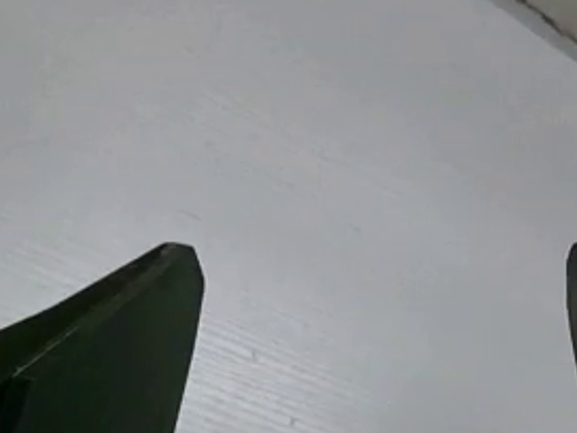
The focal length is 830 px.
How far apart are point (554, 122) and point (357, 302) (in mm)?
260

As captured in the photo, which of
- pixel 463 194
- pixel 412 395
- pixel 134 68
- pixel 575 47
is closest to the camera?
pixel 134 68

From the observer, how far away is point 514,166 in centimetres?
59.8

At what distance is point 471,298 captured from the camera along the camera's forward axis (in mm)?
539

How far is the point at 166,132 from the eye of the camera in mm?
463

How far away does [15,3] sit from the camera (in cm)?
44.3

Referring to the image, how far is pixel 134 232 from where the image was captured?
0.439 meters

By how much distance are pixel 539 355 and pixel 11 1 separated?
15.42 inches

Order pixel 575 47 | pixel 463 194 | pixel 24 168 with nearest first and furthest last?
pixel 24 168
pixel 463 194
pixel 575 47

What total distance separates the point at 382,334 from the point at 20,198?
8.43 inches

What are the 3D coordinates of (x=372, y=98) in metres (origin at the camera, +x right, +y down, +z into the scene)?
(0.056, -0.078, 0.544)

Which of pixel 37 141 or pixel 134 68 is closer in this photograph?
pixel 37 141

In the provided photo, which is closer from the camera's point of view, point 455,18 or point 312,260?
point 312,260

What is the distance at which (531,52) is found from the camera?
654 mm

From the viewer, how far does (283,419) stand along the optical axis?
1.477 feet

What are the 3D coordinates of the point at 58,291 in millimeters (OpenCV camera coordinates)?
(-107, 35, 412)

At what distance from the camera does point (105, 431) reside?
0.365 feet

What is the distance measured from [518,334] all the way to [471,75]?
0.194m

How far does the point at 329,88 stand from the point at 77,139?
165 millimetres

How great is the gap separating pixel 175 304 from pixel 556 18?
0.642 m

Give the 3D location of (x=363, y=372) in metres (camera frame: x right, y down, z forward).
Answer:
(0.044, 0.089, 0.482)

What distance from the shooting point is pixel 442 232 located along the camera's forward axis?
538 millimetres

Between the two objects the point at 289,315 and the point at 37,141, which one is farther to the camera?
the point at 289,315
